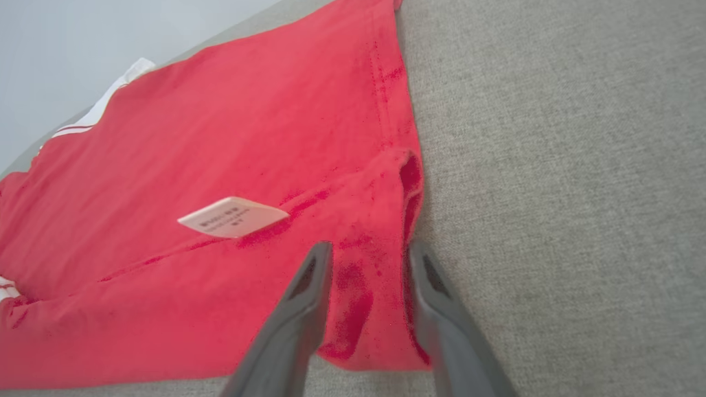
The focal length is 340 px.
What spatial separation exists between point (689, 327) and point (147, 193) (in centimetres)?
27.7

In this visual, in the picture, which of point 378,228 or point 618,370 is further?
point 378,228

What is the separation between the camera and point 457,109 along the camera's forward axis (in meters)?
0.157

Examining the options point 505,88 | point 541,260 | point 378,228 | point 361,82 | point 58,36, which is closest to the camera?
point 541,260

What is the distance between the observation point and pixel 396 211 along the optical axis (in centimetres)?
12.7

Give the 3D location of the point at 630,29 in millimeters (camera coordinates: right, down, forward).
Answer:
(117, -72, 138)

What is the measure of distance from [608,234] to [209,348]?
16.6cm

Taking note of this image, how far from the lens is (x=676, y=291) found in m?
0.083

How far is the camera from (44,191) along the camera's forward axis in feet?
1.066

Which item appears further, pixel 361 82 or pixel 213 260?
pixel 361 82

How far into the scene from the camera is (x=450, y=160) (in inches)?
5.63

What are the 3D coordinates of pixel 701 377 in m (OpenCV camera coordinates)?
(0.090, 0.046, 0.071)

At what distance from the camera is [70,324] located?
195 millimetres

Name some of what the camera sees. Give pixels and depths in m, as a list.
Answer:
- small white label [233, 217]: 0.148 m

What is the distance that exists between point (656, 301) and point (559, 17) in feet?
0.456

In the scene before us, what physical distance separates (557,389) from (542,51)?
0.141 metres

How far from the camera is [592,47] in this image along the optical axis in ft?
0.466

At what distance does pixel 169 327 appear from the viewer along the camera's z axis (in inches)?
6.44
